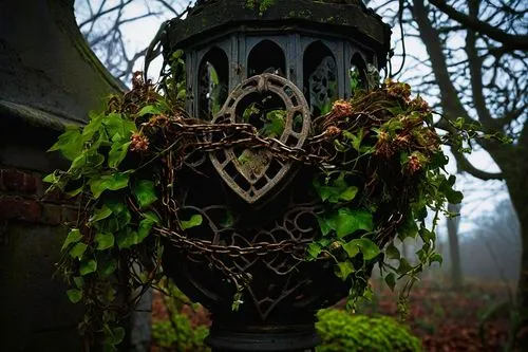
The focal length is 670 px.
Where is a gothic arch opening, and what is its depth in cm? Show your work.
Location: (212, 82)
Edge pixels: (207, 118), (217, 47)
Size in pixels = sqrt((217 - 207)^2 + (118 - 47)^2) = 72 px
Physical size: about 14.3 cm
Depth = focal length * physical size / size in pixels = 670 * 14.3 / 72 = 133.1 cm
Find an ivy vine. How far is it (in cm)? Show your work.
Location: (345, 184)
Edge pixels: (51, 187), (488, 136)
Size in pixels = sqrt((488 - 51)^2 + (187 - 136)^2) = 440 px
Physical size: about 75.7 cm
Depth = focal length * physical size / size in pixels = 670 * 75.7 / 440 = 115.3 cm
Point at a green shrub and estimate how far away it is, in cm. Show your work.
Location: (327, 328)
Edge pixels: (152, 334), (420, 343)
Size in pixels = sqrt((420 - 152)^2 + (343 - 334)^2) = 268 px
Physical size: about 84.2 cm
Depth = focal length * physical size / size in pixels = 670 * 84.2 / 268 = 210.5 cm
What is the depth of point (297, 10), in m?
1.224
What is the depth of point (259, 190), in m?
1.116
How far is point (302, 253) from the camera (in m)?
1.147
